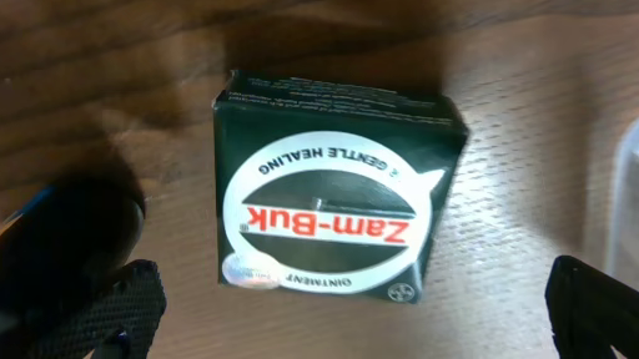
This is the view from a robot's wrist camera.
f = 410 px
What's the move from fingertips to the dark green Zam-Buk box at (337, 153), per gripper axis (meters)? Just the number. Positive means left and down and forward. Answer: [+0.001, -0.025, +0.016]
